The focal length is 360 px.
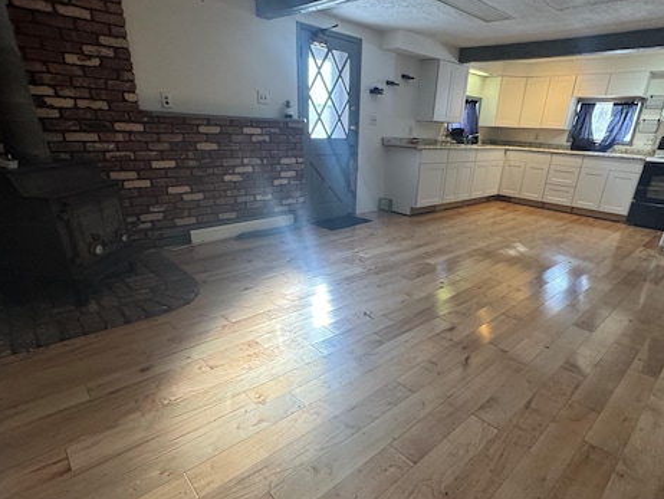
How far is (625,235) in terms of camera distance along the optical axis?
4.26 meters

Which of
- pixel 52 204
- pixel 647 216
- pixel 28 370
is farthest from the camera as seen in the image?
pixel 647 216

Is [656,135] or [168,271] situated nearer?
[168,271]

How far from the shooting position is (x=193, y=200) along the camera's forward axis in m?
3.58

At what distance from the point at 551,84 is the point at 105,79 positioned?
5.92 m

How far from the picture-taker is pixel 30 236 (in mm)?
2209

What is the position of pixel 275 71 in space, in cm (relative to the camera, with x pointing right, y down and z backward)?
(-53, -174, -387)

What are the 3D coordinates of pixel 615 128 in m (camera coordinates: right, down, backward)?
(4.23, -1.78, -5.21)

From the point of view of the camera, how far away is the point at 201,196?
361 cm

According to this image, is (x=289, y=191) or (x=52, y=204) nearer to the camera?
(x=52, y=204)

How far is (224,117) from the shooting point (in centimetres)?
358

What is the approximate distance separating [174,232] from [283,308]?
5.45 feet

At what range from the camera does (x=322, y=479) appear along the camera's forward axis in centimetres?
122

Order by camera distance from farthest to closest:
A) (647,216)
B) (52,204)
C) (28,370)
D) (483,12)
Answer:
1. (647,216)
2. (483,12)
3. (52,204)
4. (28,370)

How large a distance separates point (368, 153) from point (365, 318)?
321 cm

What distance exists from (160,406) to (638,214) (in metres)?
5.85

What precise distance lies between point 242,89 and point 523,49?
357cm

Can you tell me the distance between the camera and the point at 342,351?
1.95 metres

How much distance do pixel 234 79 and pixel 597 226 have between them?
4769 millimetres

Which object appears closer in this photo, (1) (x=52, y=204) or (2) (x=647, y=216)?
(1) (x=52, y=204)

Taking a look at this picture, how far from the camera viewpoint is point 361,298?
257 cm

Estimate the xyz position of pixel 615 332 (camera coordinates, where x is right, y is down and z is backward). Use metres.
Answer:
(1.80, 0.53, -2.10)

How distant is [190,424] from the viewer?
1470 millimetres
